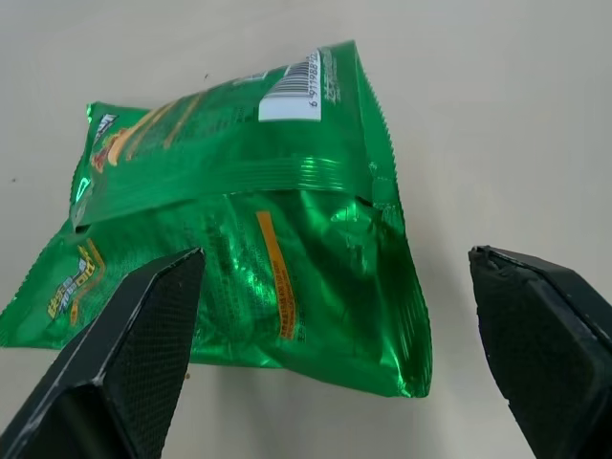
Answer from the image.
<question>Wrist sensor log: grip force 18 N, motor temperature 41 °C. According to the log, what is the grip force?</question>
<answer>18 N</answer>
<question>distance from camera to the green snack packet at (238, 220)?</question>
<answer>Its depth is about 111 millimeters.</answer>
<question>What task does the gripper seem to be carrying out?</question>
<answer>Probably picking up a wrapper</answer>
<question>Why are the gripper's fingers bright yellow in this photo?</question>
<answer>The gripper's fingers are not yellow; they are black.</answer>
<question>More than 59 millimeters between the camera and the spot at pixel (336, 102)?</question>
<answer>Yes</answer>
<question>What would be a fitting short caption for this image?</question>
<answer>Shiny packet between two gripper fingers</answer>
